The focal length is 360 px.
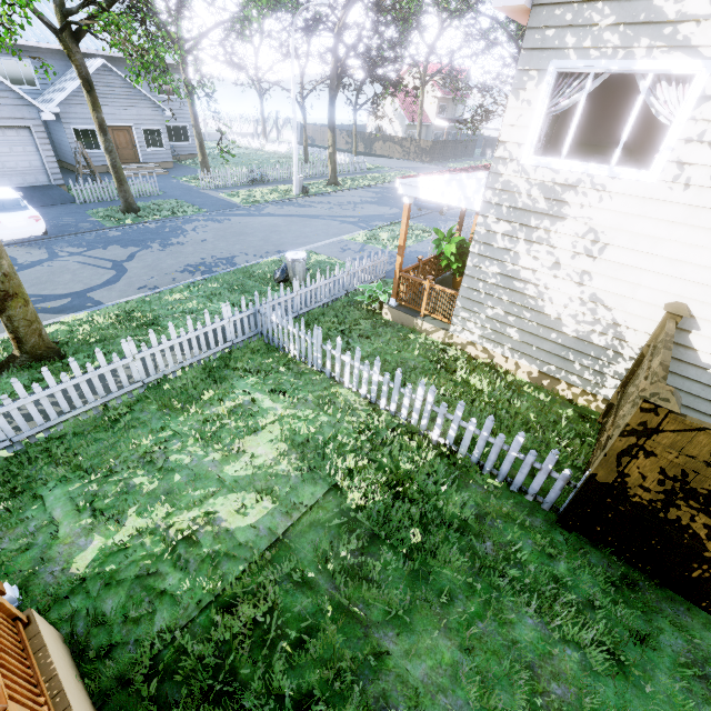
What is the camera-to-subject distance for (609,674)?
3707 millimetres

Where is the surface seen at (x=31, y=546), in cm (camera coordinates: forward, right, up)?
(444, -405, -238)

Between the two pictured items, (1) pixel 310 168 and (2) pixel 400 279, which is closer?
(2) pixel 400 279

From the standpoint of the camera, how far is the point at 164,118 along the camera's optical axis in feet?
88.0

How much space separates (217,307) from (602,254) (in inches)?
353

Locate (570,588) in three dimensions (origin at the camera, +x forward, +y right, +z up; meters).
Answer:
(4.44, 2.68, -2.91)

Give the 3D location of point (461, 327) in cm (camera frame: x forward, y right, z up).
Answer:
(836, 249, 67)

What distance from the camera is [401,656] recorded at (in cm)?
378

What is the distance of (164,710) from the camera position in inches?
132

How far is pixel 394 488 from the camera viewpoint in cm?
550

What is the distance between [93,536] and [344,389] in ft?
14.5

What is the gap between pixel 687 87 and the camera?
4789 millimetres

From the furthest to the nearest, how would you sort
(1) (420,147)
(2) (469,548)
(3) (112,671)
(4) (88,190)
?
(1) (420,147)
(4) (88,190)
(2) (469,548)
(3) (112,671)

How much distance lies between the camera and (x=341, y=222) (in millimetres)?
18031

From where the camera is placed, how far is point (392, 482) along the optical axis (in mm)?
5438

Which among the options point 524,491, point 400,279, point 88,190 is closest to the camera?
point 524,491

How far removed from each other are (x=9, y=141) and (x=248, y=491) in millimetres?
21139

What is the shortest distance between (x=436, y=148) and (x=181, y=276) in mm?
37527

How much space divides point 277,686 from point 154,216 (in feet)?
59.5

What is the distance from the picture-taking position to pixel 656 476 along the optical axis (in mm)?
4039

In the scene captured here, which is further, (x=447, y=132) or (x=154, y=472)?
(x=447, y=132)

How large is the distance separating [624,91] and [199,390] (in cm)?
1083
